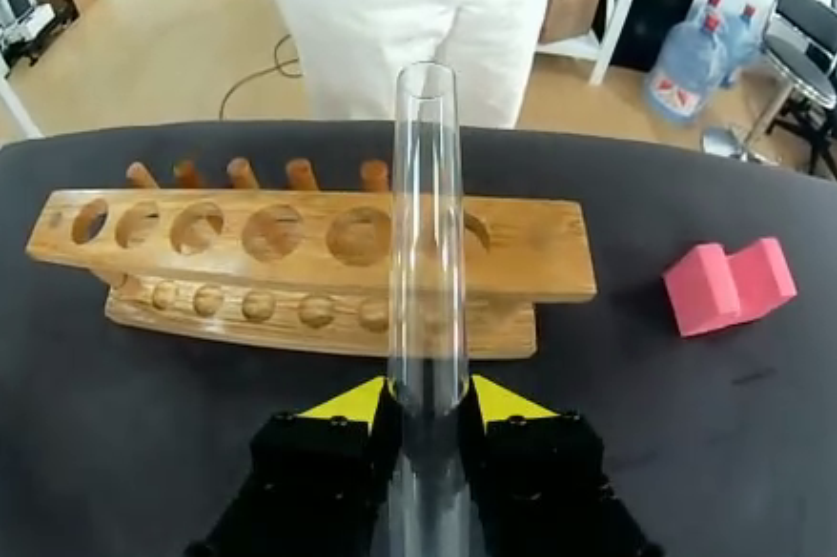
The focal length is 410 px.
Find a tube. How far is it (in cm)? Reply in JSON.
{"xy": [429, 357], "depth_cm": 9.8}
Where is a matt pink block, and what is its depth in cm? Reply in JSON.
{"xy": [717, 290], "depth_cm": 17.3}
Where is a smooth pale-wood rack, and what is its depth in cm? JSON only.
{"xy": [250, 266], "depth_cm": 11.6}
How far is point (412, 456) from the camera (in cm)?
9.1
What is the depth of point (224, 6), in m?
1.784
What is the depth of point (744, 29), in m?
1.308
